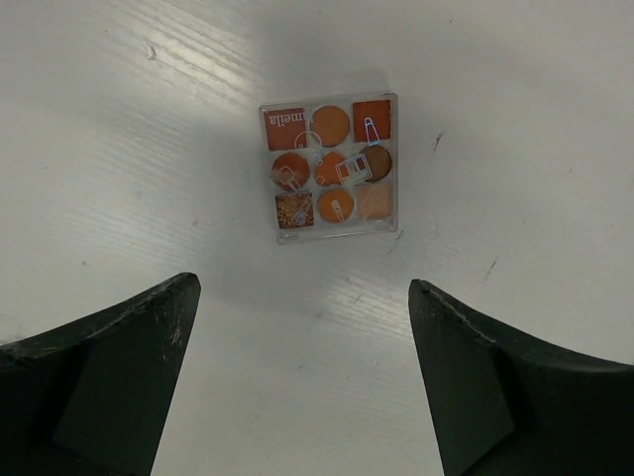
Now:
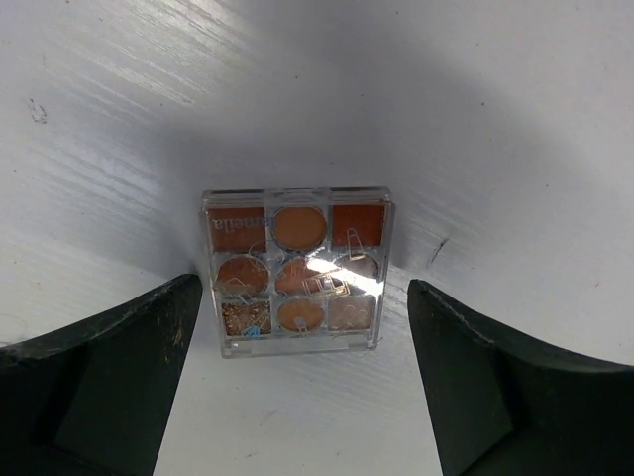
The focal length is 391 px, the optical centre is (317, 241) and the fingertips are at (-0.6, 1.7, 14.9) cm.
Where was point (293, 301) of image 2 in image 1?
[329, 190]
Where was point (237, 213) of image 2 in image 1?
[285, 112]
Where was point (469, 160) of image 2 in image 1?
[448, 67]
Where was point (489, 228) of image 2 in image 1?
[474, 123]
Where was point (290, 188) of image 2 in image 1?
[322, 97]
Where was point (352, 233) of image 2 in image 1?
[368, 122]
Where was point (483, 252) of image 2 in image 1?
[472, 145]
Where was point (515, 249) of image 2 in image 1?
[497, 141]
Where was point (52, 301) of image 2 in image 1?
[150, 206]
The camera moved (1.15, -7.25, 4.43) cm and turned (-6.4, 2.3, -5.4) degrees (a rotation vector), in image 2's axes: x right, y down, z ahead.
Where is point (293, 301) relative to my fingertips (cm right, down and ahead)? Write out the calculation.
Match in image 1: (329, 190)
Lens distortion: small
With the camera's turn undone = (329, 190) rotated by (6.4, -2.3, 5.4) degrees = (320, 145)
Parallax in y = 145 - 301 = -156 px
Pixels from centre = 145 - 241 = -96 px
Depth = (focal length * move down - pixels from centre * move ahead) / parallax = (391 * (-7.25) - (-96) * 4.43) / (-156) = (-2834.75 - (-425.28)) / (-156) = -2409.47 / (-156) = 15.4 cm
Right of the camera = (x - centre x) * depth / focal length = (293 - 317) * 15.4 / 391 = -0.9 cm
Down from the camera = (y - centre y) * depth / focal length = (301 - 241) * 15.4 / 391 = 2.4 cm
From the fingertips = (right, down, depth) - fingertips = (-0.9, 2.4, 15.4) - (-0.6, 1.7, 14.9) = (-0.3, 0.7, 0.5) cm
If I closed now, would that point be between the fingertips? yes
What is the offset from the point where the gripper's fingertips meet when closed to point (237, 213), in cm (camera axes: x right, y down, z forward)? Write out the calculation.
Match in image 1: (285, 112)
Lens distortion: small
With the camera's turn undone = (285, 112) rotated by (6.4, -2.3, 5.4) degrees = (282, 58)
Parallax in y = 58 - 213 = -155 px
Pixels from centre = 58 - 241 = -183 px
Depth = (focal length * move down - pixels from centre * move ahead) / parallax = (391 * (-7.25) - (-183) * 4.43) / (-155) = (-2834.75 - (-810.69)) / (-155) = -2024.06 / (-155) = 13.1 cm
Right of the camera = (x - centre x) * depth / focal length = (237 - 317) * 13.1 / 391 = -2.7 cm
Down from the camera = (y - centre y) * depth / focal length = (213 - 241) * 13.1 / 391 = -0.9 cm
From the fingertips = (right, down, depth) - fingertips = (-2.7, -0.9, 13.1) - (-0.6, 1.7, 14.9) = (-2.1, -2.6, -1.8) cm
If I closed now, would that point be between the fingertips? no
